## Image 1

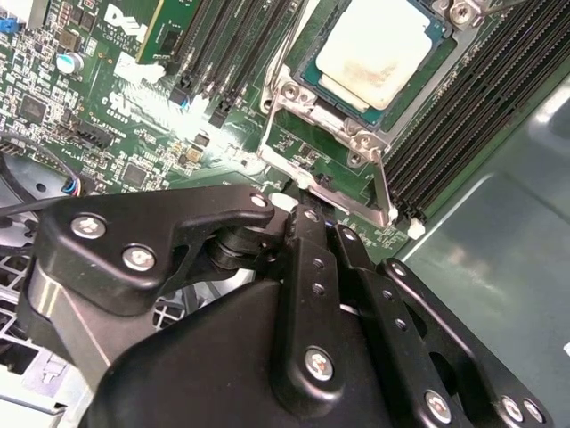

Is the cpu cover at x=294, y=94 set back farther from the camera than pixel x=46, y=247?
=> yes
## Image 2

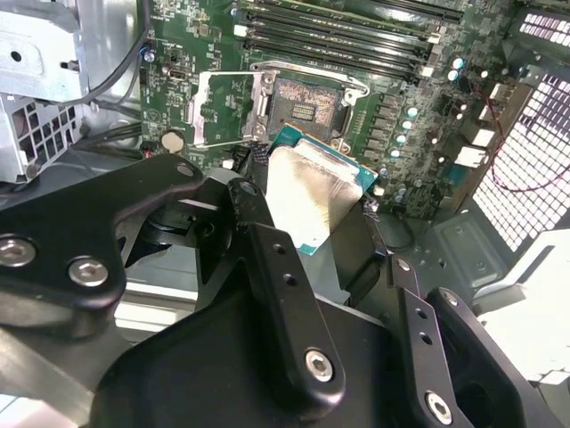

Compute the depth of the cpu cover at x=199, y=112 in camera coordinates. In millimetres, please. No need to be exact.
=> 269 millimetres
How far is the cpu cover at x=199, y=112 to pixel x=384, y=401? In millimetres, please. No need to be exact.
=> 244 millimetres
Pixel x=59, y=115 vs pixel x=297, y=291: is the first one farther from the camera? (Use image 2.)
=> yes
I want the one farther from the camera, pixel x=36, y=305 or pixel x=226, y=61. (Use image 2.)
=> pixel x=226, y=61
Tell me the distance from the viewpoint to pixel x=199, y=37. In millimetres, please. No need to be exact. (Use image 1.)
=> 161 millimetres
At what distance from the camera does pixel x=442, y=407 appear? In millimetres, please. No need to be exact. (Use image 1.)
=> 65 millimetres
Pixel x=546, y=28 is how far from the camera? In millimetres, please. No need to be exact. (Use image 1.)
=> 163 millimetres
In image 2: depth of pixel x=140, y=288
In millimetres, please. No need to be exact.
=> 233 millimetres
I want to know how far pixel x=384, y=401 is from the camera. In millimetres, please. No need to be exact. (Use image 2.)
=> 69 millimetres
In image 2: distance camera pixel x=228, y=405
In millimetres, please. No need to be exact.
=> 57 millimetres
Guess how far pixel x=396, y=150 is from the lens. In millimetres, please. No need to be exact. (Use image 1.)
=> 191 millimetres
